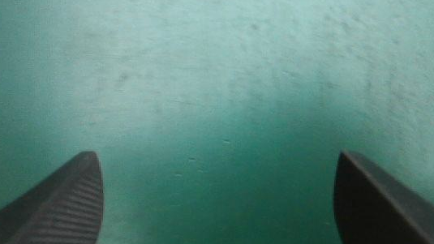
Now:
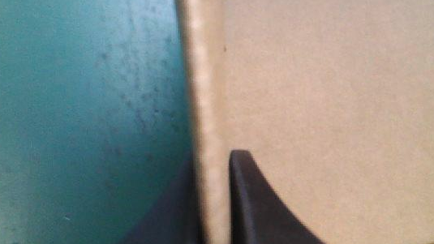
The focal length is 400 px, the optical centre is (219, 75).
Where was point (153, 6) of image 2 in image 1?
[285, 2]
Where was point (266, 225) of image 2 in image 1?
on the gripper
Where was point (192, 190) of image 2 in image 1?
on the gripper
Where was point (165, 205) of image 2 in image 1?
on the gripper
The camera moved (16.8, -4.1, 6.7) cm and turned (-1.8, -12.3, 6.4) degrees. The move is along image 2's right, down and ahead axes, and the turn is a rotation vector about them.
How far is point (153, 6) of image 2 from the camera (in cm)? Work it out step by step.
In image 1: (285, 2)
Lens distortion: small
Without the rotation = (285, 2) rotated by (1.8, 12.3, -6.4) degrees = (368, -28)
Parallax in x = 368 - 153 = 215 px
Pixels from centre = 368 - 219 = 149 px
Depth = (focal length · move right - pixels from centre · move ahead) / parallax = (400 · 16.8 - 149 · 6.7) / 215 = (6720 - 998.3) / 215 = 5721.7 / 215 = 26.6 cm
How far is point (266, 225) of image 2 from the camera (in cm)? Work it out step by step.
In image 1: it moves with the camera, so can't triangulate
Estimated depth ≈ 7.8 cm
